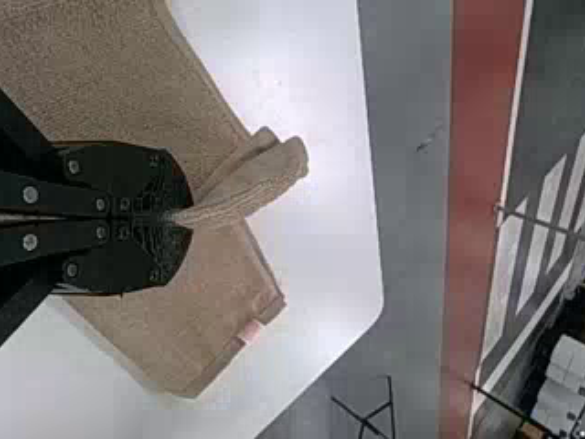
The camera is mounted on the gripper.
depth of pixel (31, 61)
[cm] Just the number. 27.9
In this picture, how far from the camera is pixel (498, 33)? [cm] Just the number. 230.2
Checking: how far is pixel (463, 105) from my camera right now? [cm] Just the number. 232.6
